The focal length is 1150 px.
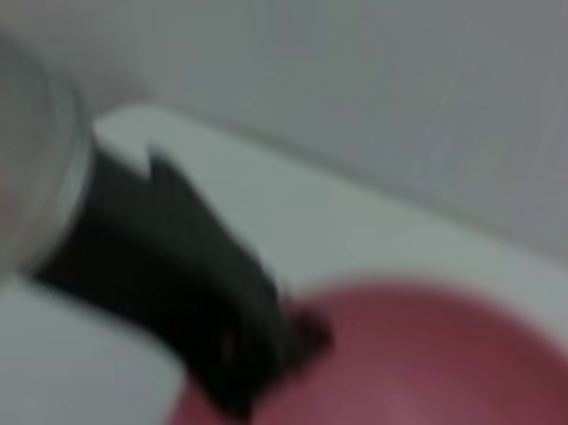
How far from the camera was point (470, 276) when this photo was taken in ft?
1.96

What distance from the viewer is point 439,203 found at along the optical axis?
0.62m

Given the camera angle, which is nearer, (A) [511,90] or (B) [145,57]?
(A) [511,90]

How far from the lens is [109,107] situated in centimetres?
79.2

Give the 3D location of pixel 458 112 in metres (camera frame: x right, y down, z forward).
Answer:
(0.087, -0.050, 0.571)

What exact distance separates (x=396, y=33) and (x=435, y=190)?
0.10 metres

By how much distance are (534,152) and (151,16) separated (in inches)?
10.39

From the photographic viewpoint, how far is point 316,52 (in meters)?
0.62

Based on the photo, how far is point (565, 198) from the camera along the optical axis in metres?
0.56

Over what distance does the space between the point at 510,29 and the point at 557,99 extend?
0.04m

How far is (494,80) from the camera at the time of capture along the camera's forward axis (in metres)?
0.54

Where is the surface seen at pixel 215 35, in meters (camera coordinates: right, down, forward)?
(-0.040, -0.104, 0.666)

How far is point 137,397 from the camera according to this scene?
0.56m

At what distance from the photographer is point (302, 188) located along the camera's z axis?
0.67 meters

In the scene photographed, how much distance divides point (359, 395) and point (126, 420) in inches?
5.71

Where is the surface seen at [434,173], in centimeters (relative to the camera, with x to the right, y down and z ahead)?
(7.9, -2.1, 61.1)

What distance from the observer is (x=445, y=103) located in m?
0.57

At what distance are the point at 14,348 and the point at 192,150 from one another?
0.602 ft

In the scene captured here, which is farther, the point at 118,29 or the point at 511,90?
the point at 118,29

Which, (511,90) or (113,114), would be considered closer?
(511,90)

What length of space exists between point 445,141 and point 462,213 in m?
0.05
